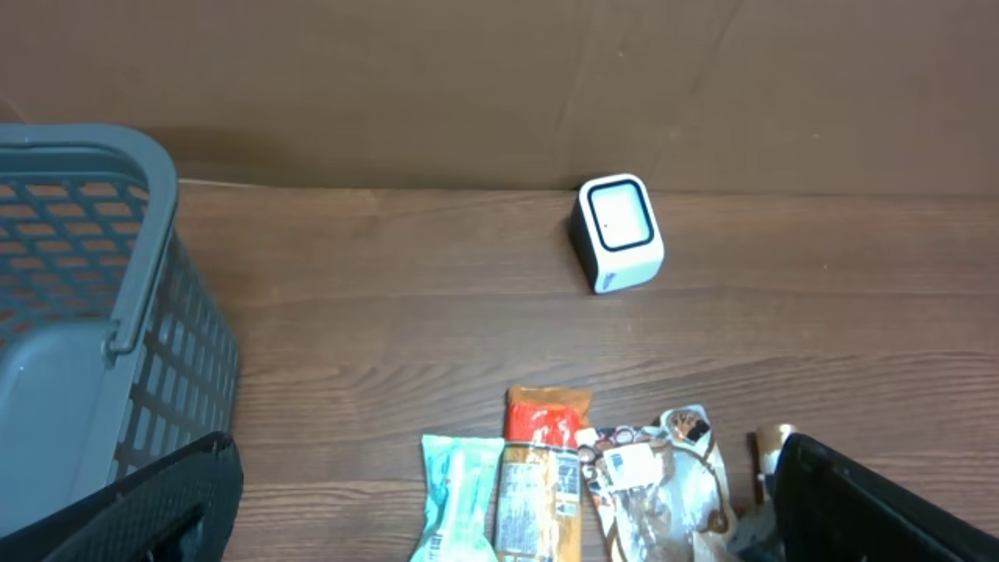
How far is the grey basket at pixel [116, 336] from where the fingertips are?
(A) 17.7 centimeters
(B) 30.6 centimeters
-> B
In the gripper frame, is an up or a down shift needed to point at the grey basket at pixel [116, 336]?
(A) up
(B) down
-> B
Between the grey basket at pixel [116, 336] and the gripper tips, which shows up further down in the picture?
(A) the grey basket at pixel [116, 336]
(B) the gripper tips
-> B
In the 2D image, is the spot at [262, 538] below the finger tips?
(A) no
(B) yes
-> B
